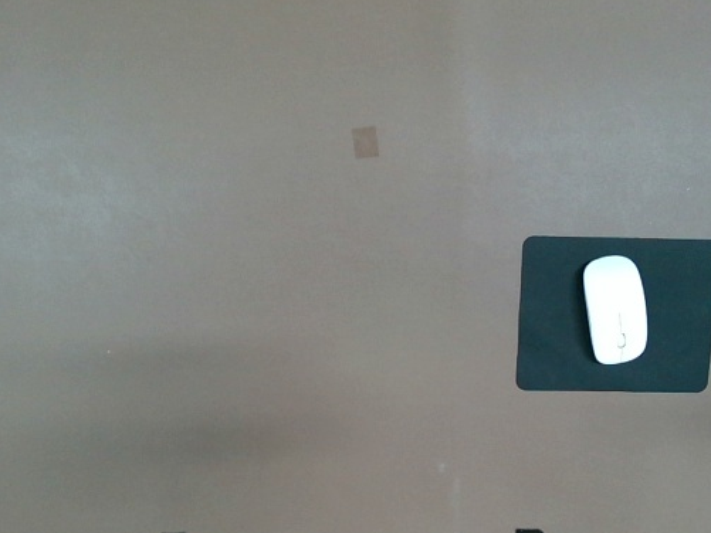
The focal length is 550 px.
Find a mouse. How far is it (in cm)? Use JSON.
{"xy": [613, 284], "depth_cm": 55.1}
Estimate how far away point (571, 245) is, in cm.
56.0
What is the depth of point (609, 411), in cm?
58.7
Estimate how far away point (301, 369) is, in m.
0.577
